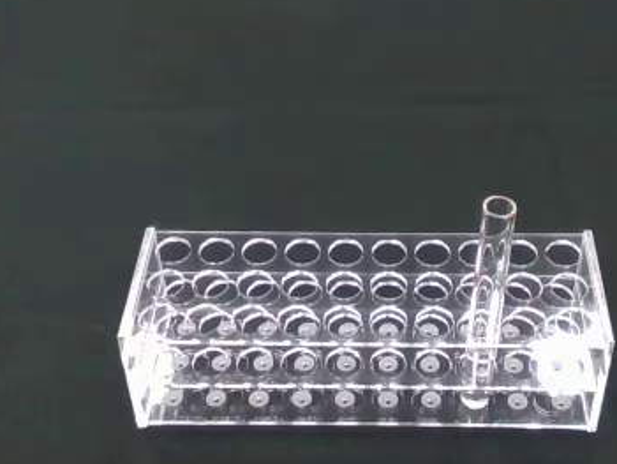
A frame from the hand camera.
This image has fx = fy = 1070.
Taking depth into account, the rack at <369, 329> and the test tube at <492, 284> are 7.2 cm apart.
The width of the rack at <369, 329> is 10.4 cm.
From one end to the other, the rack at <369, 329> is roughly 24.5 cm.
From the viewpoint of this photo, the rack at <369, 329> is 56.5 cm away.
